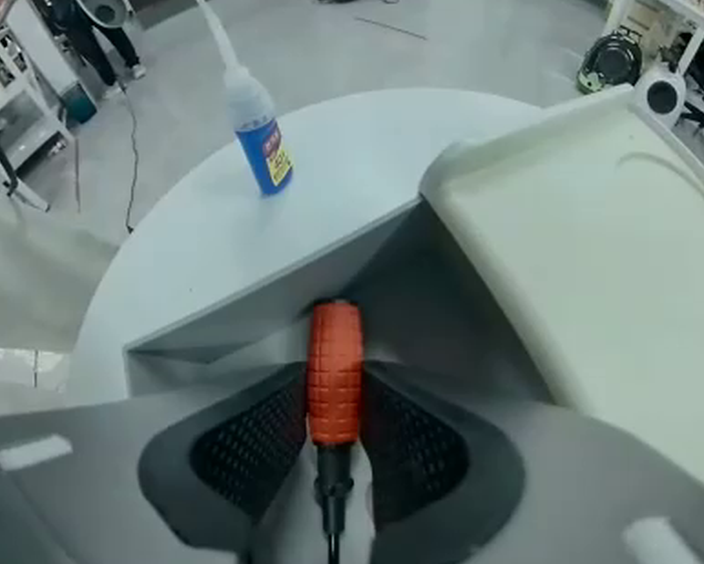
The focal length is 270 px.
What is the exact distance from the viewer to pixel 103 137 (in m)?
1.225

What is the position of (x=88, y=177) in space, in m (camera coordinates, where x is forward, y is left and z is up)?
(1.102, 1.497, 0.521)

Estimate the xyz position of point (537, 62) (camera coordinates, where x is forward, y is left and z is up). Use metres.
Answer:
(1.239, -1.228, 1.328)

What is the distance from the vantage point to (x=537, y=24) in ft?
4.807

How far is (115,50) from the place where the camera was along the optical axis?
129.3cm

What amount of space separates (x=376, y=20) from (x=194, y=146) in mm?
1723

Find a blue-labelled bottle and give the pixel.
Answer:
[256, 146]

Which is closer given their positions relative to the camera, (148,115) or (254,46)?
(148,115)

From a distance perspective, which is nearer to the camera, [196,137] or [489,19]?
[196,137]

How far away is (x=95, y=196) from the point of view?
1047mm

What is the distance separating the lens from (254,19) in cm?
176.6

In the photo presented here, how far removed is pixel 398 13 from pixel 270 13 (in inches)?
49.52

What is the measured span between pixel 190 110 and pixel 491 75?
69.43 inches

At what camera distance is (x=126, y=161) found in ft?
3.673

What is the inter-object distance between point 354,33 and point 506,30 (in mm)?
1200

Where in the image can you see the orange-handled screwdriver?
(334,402)

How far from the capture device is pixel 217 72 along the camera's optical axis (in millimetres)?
1381

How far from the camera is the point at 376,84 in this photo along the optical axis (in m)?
1.217
